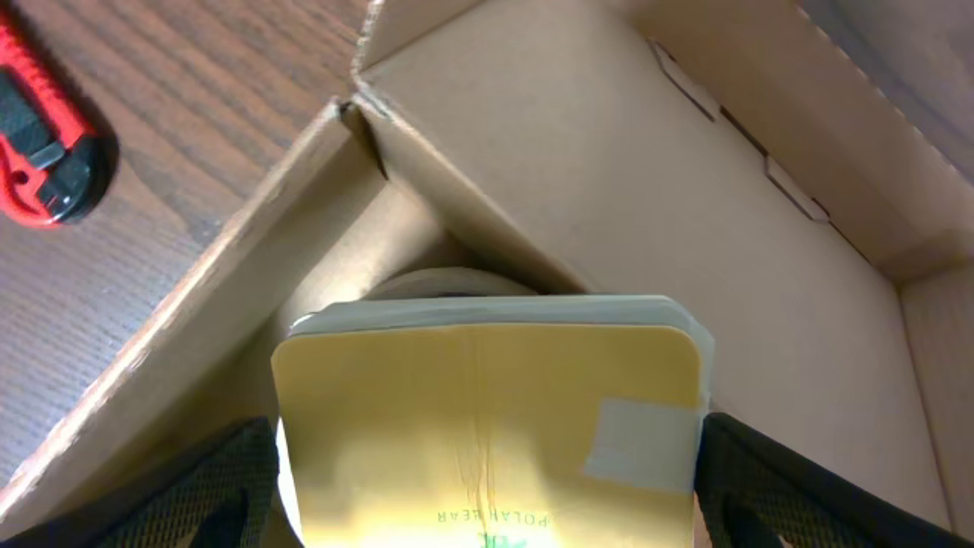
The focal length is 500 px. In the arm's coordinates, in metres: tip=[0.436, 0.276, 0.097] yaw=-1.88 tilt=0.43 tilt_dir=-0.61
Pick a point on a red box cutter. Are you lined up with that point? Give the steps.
Red box cutter: pixel (52, 154)
Going straight down, the gripper lands at: (481, 453)
Offset right in the picture ~ -0.136 m
Offset up in the picture ~ 0.072 m
Picture right, in the arm's axes = (cos(yaw), sin(yaw)) = (cos(-1.88), sin(-1.88)) = (-0.304, -0.953)
Picture up, in the arm's axes = (-sin(yaw), cos(yaw)) = (0.953, -0.304)
Move = offset right * picture right + offset up * picture up = -0.136 * (-0.304, -0.953) + 0.072 * (0.953, -0.304) = (0.110, 0.108) m
Target = tip + move = (0.436, 0.276) + (0.110, 0.108) = (0.546, 0.384) m
Length of the move = sqrt(0.110**2 + 0.108**2) = 0.154 m
Lined up (within 0.02 m)? 0.154 >= 0.02, so no
